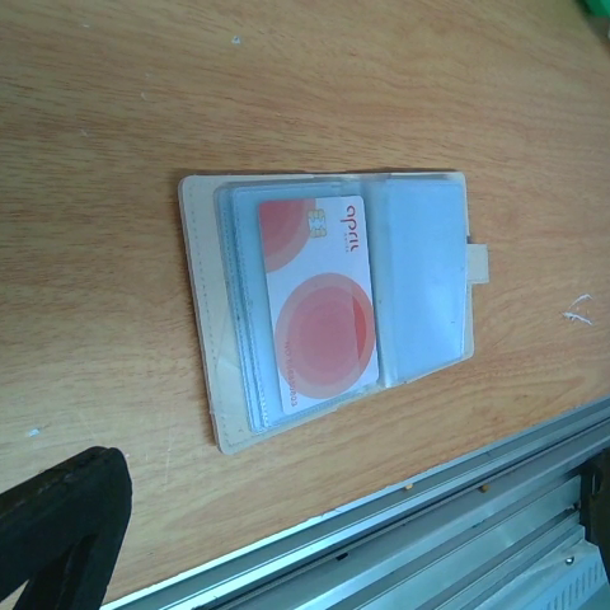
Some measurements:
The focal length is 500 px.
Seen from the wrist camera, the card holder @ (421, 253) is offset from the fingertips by 2.8 centimetres right.
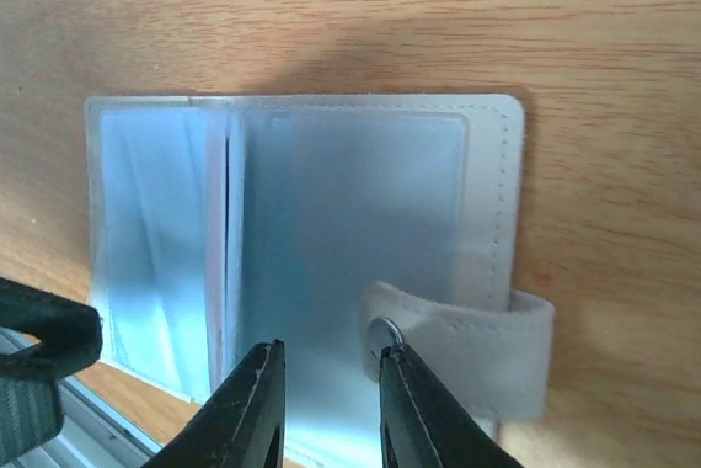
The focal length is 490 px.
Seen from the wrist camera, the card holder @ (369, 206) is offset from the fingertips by 0.9 centimetres right.
